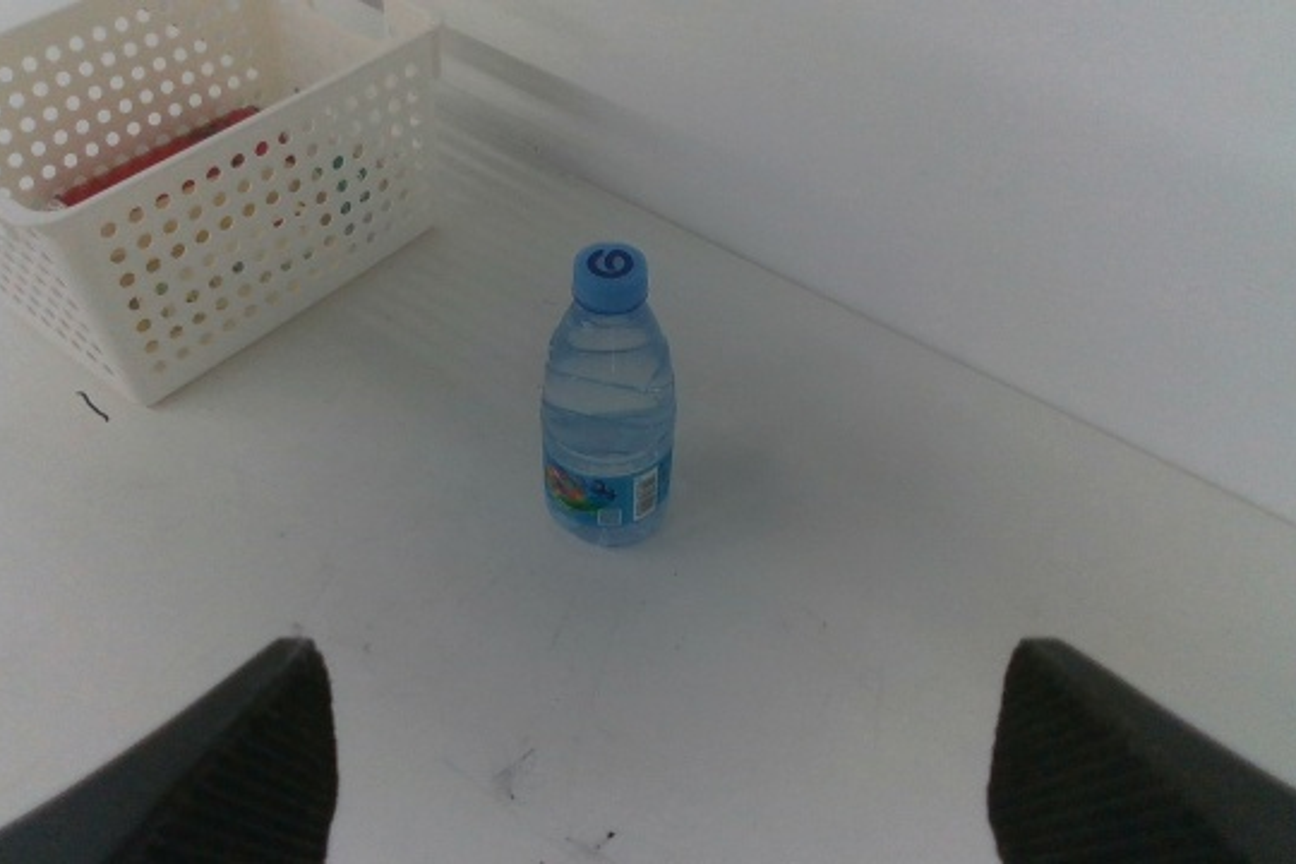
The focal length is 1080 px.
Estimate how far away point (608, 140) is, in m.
0.752
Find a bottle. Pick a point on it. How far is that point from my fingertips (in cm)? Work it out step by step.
Where the fingertips would meet: pixel (666, 722), depth ≈ 11.9 cm
Bottle: pixel (610, 385), depth ≈ 47.1 cm
Forward = object depth - fingertip depth = 47.1 - 11.9 = 35.2 cm
Right of the fingertips ≈ -0.5 cm
Down from the fingertips ≈ -5.2 cm
Straight-line distance = sqrt(forward^2 + right^2 + down^2) = sqrt(35.2^2 + (-0.5)^2 + (-5.2)^2) = 35.6 cm
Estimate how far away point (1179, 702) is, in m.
0.521
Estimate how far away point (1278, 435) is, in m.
0.551
